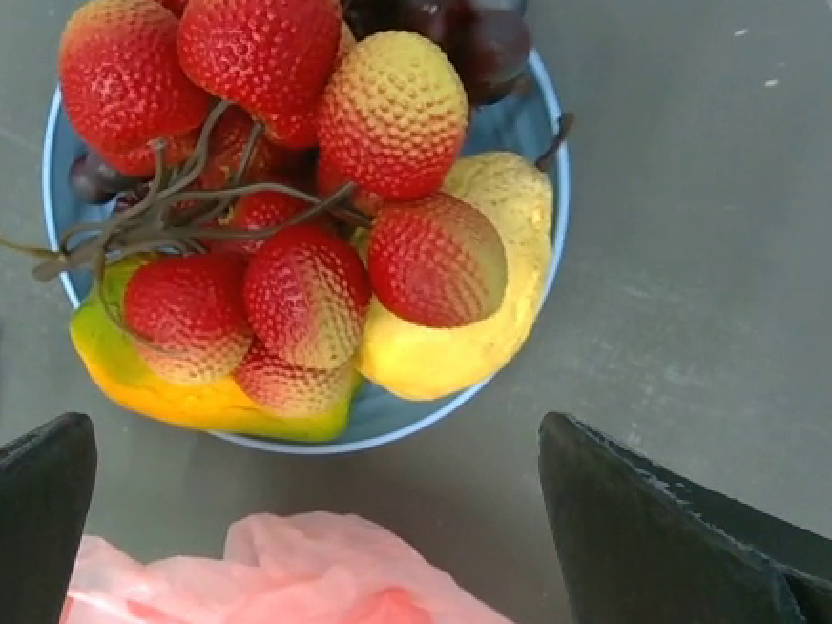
1. With respect to the bumpy fruit at <395, 111>, where is the light blue plate at <521, 123> in depth from the camera: farther or closer?
farther
2. is the bumpy fruit at <395, 111> narrow enough for a gripper opening of 8 cm? True or false?
true
3. Keeping the light blue plate at <521, 123> where it is, which way must the bumpy fruit at <395, 111> be moved to reach it, right or left?
right
4. As seen in the frame, should the light blue plate at <521, 123> be carried up or down to reach the yellow fruit at <420, 361>?
down
